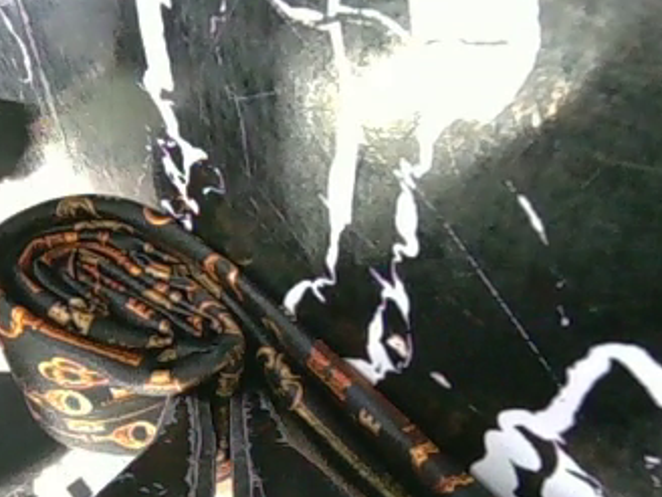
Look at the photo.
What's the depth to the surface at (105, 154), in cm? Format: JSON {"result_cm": 14.9}
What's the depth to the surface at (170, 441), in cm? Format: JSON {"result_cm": 10.4}
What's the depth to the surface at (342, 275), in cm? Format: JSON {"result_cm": 10.7}
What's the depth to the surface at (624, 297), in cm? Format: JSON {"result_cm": 7.1}
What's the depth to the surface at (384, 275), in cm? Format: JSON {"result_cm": 9.9}
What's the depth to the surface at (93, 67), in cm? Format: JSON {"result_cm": 12.9}
